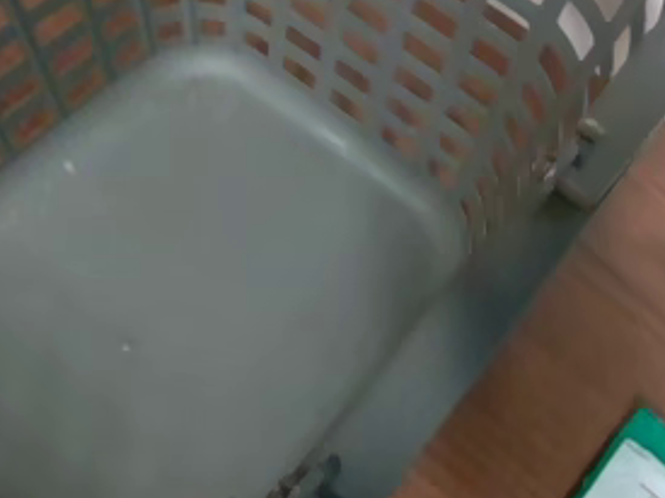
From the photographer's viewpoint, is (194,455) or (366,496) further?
(194,455)

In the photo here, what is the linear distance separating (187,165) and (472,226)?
0.177 meters

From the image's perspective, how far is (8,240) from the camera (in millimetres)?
460

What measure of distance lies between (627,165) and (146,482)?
304 millimetres

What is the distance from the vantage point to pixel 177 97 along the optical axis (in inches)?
20.18

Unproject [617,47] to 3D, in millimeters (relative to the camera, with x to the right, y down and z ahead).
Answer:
(113, -80, 307)

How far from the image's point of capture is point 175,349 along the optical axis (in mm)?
439

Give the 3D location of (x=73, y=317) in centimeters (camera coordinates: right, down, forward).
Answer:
(-14.1, 3.8, 44.3)

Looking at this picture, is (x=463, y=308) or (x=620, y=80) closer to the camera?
(x=463, y=308)

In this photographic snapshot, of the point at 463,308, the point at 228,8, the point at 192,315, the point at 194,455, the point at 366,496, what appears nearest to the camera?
the point at 366,496

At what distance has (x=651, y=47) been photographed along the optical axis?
21.4cm

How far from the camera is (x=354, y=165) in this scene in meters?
0.500

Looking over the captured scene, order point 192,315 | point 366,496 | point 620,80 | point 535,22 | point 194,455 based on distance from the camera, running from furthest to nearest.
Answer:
point 192,315 → point 194,455 → point 535,22 → point 620,80 → point 366,496

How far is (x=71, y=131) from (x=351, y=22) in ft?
0.592

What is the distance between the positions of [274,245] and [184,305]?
0.063 metres

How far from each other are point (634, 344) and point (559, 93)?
0.644 feet

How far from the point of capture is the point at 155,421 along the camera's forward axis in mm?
421

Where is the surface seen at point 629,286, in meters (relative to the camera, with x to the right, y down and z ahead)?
(0.190, 0.024, 0.486)

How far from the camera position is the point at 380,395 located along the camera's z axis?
17.8 centimetres

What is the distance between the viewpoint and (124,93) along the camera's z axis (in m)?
0.500

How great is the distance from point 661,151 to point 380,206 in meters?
0.212

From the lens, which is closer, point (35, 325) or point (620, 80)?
point (620, 80)

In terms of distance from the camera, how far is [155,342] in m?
0.441
